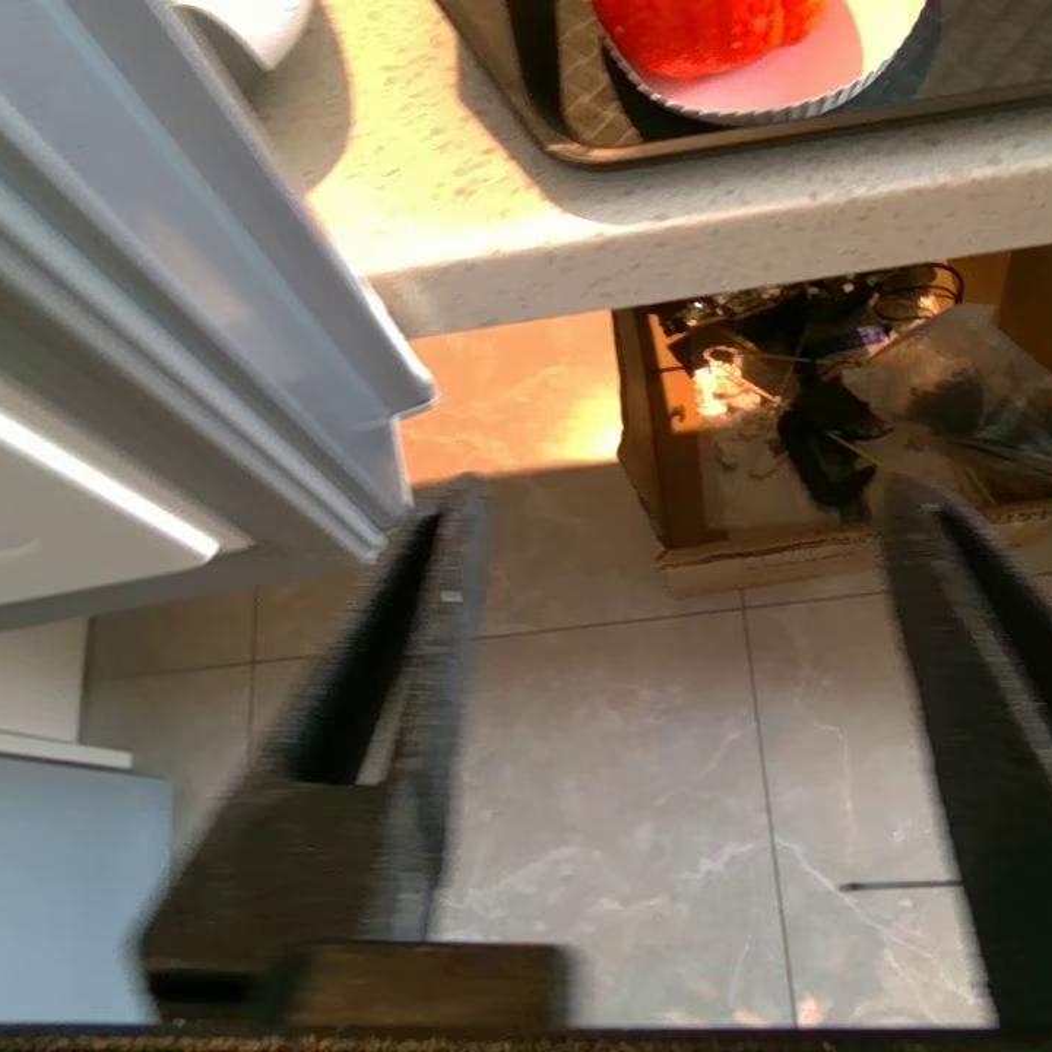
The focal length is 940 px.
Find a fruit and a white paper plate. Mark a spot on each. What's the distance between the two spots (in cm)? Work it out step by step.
Fruit: pixel (697, 46), depth ~ 26.9 cm
White paper plate: pixel (808, 78), depth ~ 27.6 cm
Offset across the image ~ 3.4 cm
Depth offset = 27.6 - 26.9 = 0.7 cm
Distance = sqrt(offset across the image**2 + depth offset**2) = sqrt(3.4**2 + 0.7**2) = 3.5 cm
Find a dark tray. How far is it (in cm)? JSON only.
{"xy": [541, 60], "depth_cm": 30.0}
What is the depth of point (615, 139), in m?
0.291
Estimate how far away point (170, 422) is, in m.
0.230
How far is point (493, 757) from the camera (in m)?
1.083
